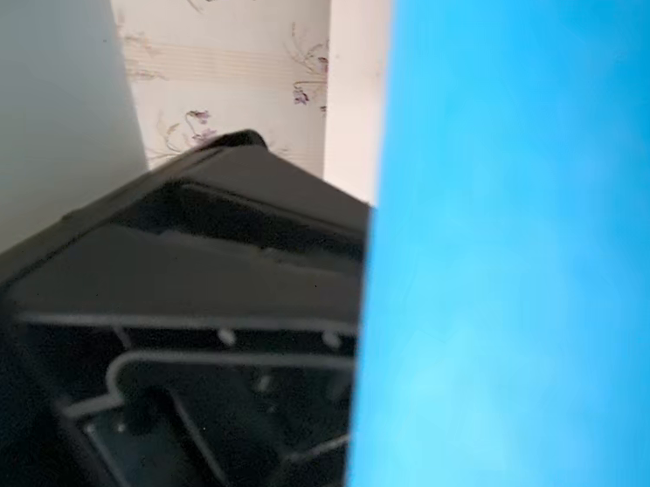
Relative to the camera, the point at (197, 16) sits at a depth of 0.729 metres.
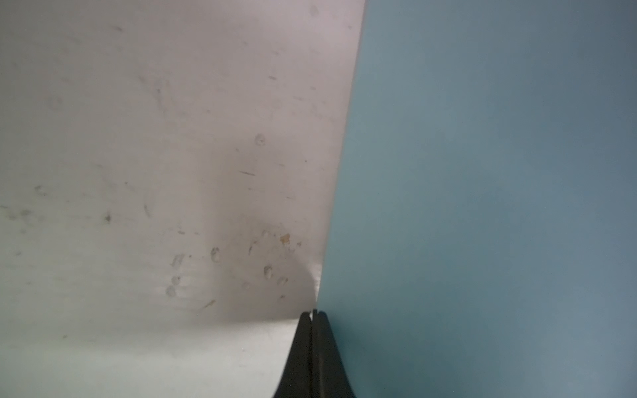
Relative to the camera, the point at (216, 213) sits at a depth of 0.085 metres.
